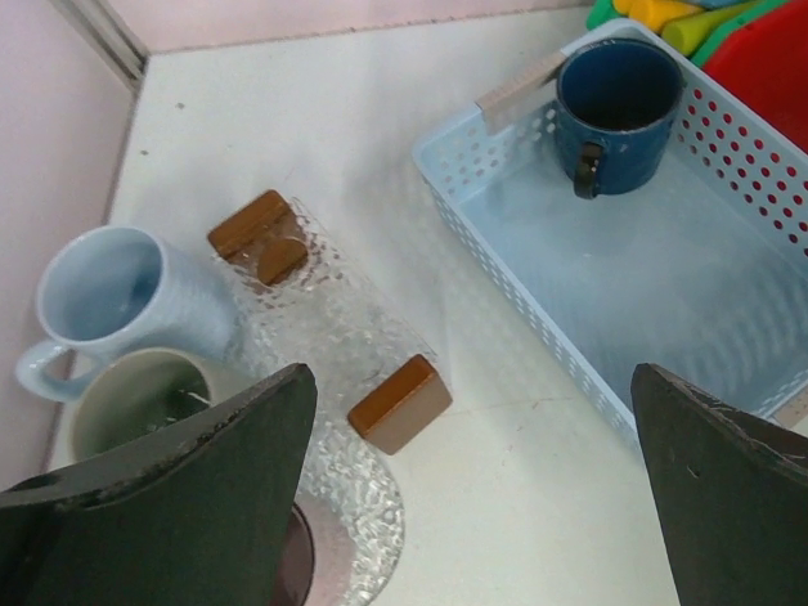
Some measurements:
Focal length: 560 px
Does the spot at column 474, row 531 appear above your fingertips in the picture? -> no
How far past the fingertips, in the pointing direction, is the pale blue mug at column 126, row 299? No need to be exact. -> 21 cm
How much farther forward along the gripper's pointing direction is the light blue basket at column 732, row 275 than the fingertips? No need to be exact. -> 21 cm
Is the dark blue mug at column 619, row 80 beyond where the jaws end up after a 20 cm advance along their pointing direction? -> yes
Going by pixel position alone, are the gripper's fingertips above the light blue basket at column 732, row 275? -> no
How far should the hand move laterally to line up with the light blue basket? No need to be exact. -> 20 cm right
